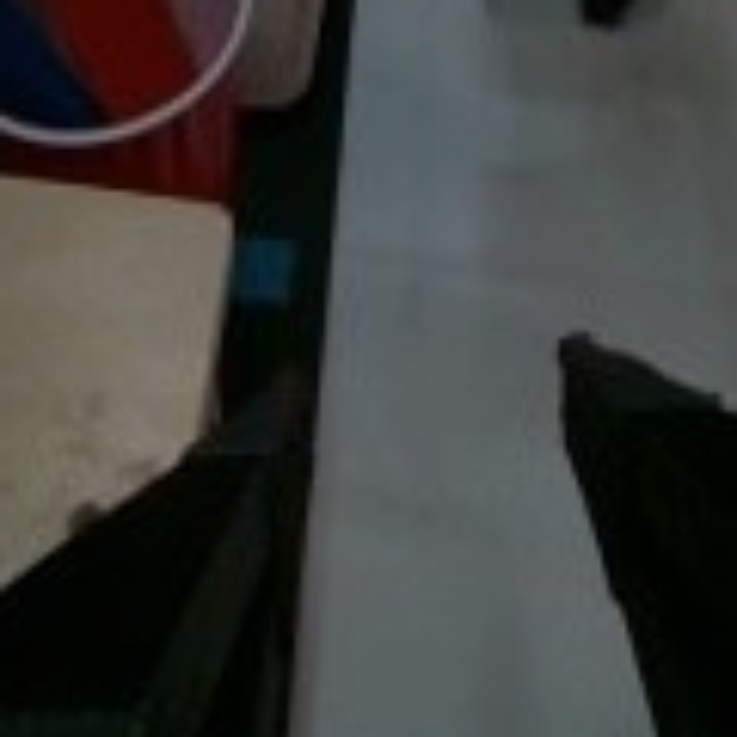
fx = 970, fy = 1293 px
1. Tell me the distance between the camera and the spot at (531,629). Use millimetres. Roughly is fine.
321 millimetres
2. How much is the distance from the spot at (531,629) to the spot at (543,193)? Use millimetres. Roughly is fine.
142 millimetres
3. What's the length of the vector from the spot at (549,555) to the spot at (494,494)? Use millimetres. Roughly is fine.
25 millimetres
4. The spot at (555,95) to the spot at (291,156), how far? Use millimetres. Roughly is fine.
119 millimetres
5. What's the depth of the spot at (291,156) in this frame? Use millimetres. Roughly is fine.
398 millimetres
